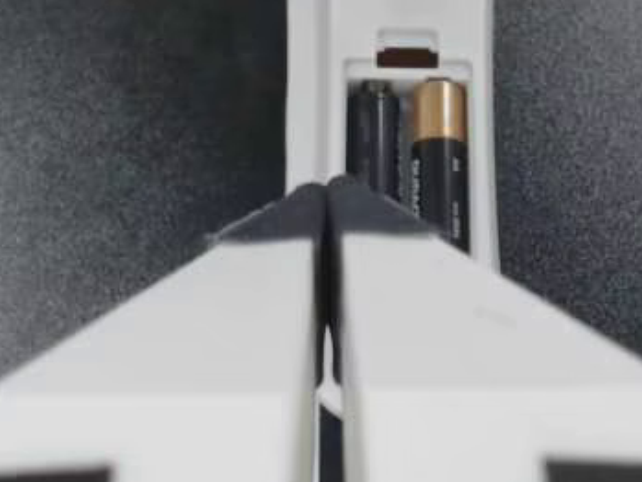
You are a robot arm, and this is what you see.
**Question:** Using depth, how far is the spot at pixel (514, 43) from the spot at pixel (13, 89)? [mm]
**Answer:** 137 mm

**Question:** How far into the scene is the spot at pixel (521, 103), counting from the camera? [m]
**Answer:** 0.317 m

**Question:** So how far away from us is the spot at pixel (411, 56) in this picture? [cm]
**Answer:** 29.4 cm

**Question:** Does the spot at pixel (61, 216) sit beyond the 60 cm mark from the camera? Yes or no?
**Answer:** no

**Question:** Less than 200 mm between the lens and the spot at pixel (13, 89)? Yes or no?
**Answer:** no

